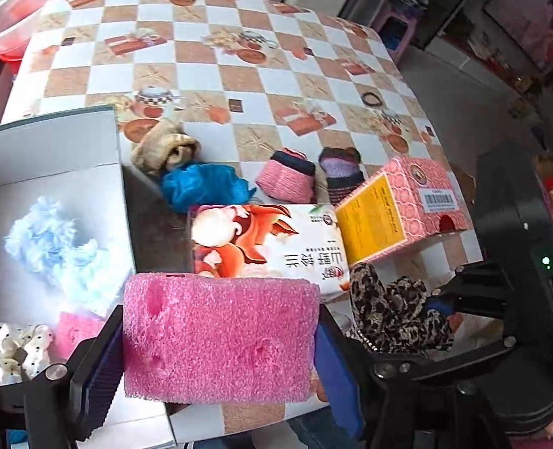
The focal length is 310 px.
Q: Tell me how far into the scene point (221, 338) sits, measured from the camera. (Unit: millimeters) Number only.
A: 98
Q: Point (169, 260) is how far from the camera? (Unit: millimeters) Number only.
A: 298
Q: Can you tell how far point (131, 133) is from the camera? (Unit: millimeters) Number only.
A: 336
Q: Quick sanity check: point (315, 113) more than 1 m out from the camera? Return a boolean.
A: false
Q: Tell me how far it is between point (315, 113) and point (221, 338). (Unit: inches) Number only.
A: 17.0
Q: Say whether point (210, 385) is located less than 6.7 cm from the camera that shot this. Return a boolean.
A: false
